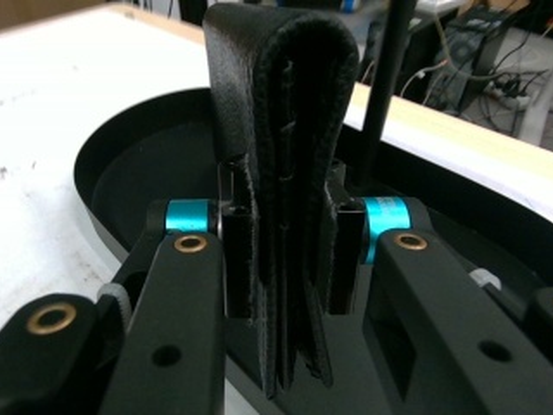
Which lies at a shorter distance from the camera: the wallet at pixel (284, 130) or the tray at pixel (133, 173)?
The wallet, it seems.

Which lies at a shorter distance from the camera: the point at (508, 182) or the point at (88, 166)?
The point at (88, 166), it seems.

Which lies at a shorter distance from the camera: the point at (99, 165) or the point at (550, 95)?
The point at (99, 165), it seems.

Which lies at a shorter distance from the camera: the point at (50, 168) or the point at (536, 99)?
The point at (50, 168), it seems.

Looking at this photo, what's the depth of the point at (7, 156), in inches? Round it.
The depth is 10 inches.

